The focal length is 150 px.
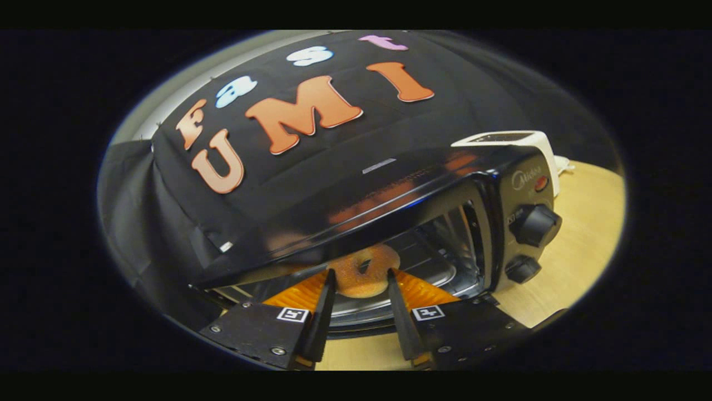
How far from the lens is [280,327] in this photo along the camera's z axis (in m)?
0.053

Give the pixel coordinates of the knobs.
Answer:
[535,224]

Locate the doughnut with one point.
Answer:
(365, 272)

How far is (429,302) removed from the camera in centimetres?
8.0

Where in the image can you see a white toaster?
(518, 138)

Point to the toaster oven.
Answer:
[389,211]
